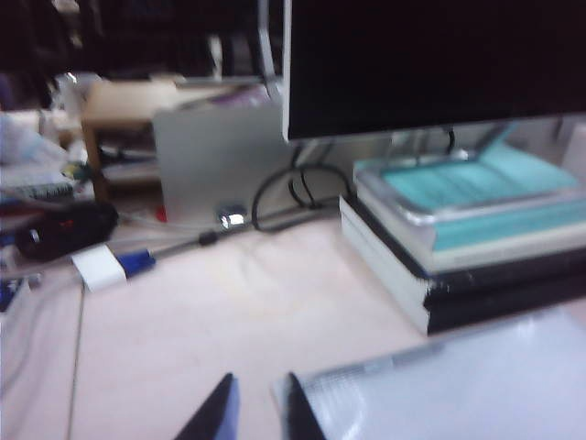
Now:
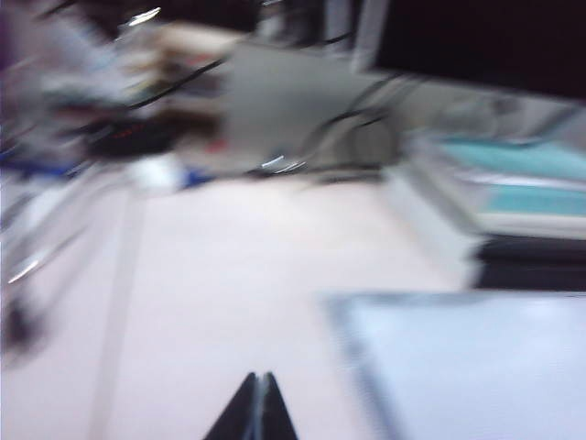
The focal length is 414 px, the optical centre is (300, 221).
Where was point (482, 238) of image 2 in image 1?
[439, 280]
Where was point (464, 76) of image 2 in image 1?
[390, 122]
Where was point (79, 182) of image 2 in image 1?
[18, 301]
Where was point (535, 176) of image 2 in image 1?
[483, 203]
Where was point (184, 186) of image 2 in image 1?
[130, 273]
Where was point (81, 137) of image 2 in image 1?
[17, 241]
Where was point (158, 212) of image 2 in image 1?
[104, 312]
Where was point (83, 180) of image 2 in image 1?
[23, 295]
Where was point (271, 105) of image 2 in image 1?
[210, 165]
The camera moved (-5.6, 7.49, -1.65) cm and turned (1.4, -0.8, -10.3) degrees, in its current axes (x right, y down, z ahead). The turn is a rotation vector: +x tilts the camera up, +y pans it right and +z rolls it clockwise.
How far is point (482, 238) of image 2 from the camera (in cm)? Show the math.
In image 1: (439, 280)
Lens distortion: small
With the camera's turn undone = (439, 280) rotated by (-1.4, 0.8, 10.3) degrees = (432, 315)
Shift in y = 315 − 238 = 77 px
Pixels from centre = 315 − 221 = 94 px
Depth = (focal length × move down − pixels from centre × move ahead) / shift = (414 × 7.49 − 94 × (-1.65)) / 77 = (3100.86 − (-155.1)) / 77 = 3255.96 / 77 = 42.3 cm
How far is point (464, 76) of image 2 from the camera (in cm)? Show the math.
In image 1: (390, 122)
Lens distortion: small
With the camera's turn undone = (390, 122) rotated by (-1.4, 0.8, 10.3) degrees = (411, 150)
Shift in y = 150 − 76 = 74 px
Pixels from centre = 150 − 221 = -71 px
Depth = (focal length × move down − pixels from centre × move ahead) / shift = (414 × 7.49 − (-71) × (-1.65)) / 74 = (3100.86 − 117.15) / 74 = 2983.71 / 74 = 40.3 cm
